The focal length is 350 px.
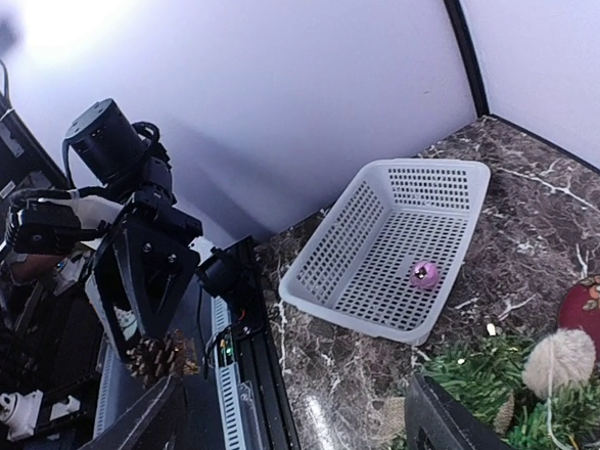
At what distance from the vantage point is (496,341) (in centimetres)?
24.8

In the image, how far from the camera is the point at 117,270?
0.248 metres

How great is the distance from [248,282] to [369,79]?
53.9 centimetres

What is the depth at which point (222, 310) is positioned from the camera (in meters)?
0.736

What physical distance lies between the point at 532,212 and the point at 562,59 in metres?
0.305

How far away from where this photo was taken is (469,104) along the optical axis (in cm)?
85.5

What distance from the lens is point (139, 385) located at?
2.187ft

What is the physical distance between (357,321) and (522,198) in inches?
16.05

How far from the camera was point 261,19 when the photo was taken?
2.082 ft

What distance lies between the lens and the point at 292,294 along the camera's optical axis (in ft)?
1.833

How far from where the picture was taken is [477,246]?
55.1 centimetres

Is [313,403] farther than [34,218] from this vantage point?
Yes

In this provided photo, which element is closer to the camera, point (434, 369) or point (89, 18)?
point (434, 369)

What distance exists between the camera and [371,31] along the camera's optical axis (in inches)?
27.46

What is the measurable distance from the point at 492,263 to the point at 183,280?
0.483 m

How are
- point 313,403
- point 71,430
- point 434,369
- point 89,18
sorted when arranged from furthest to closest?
point 71,430 → point 89,18 → point 313,403 → point 434,369

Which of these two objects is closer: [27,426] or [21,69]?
[21,69]

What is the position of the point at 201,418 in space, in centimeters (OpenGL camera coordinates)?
(-17.4, -34.6, -54.4)

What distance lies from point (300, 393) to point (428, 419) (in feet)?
1.585

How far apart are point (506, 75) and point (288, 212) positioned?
643mm

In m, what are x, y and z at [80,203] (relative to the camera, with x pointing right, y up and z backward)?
(-0.161, 0.016, -0.222)

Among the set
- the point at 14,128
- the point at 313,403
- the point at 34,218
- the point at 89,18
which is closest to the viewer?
the point at 34,218

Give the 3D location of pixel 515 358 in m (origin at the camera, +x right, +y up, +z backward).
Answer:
(0.167, -0.103, -0.222)
